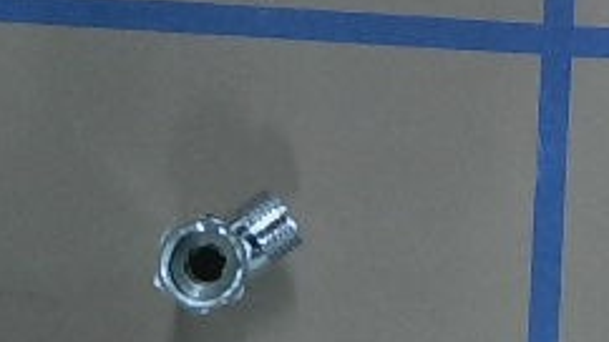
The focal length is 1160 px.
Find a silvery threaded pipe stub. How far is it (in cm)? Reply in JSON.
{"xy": [215, 252], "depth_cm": 32.1}
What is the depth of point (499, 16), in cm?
37.3
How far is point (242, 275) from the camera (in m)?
0.309
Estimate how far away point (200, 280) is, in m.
0.322
